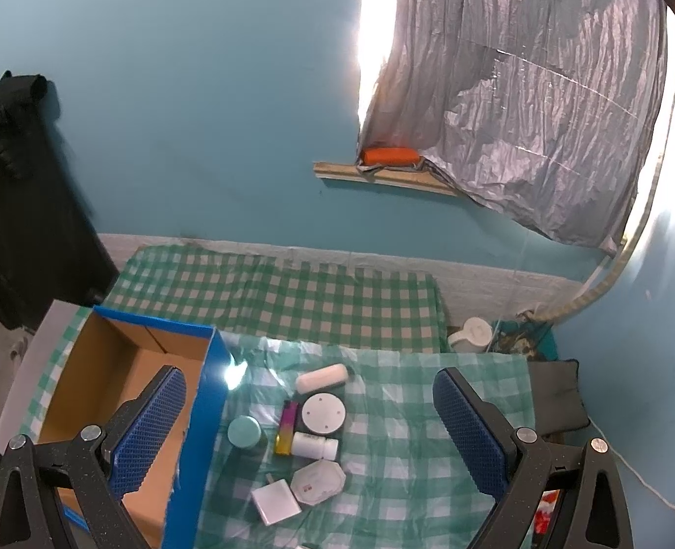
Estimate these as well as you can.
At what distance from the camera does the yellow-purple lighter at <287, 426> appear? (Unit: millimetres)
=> 366
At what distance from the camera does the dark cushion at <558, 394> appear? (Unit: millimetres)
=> 802
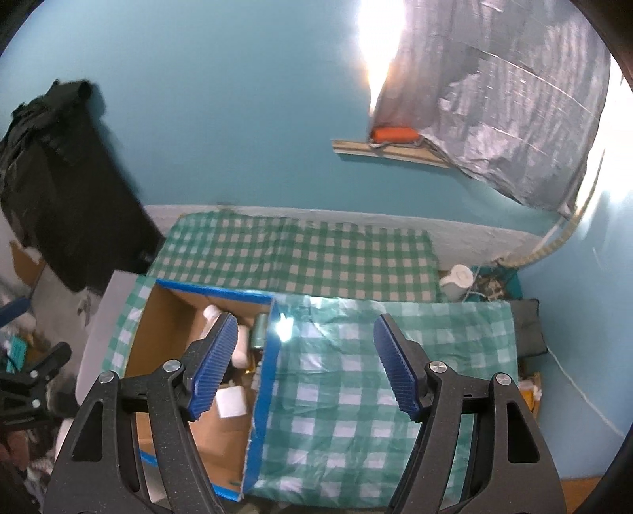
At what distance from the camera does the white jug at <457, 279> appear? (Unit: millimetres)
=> 926
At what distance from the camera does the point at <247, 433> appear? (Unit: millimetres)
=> 318
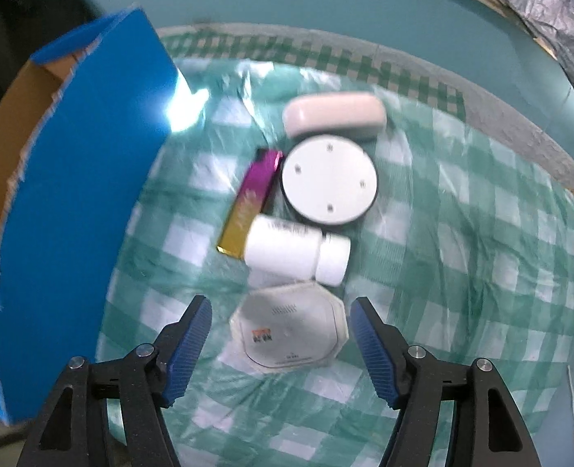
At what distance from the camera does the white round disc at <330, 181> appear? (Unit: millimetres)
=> 145
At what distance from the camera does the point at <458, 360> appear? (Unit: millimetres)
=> 140
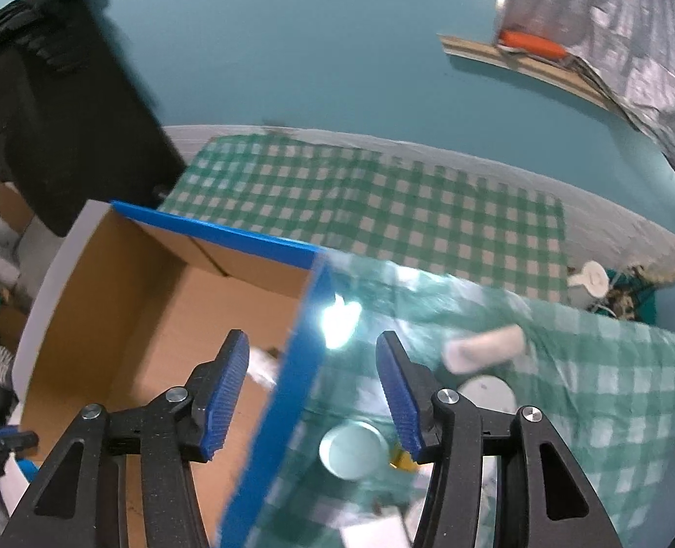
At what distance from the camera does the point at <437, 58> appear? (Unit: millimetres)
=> 483
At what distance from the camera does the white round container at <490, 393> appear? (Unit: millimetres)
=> 203
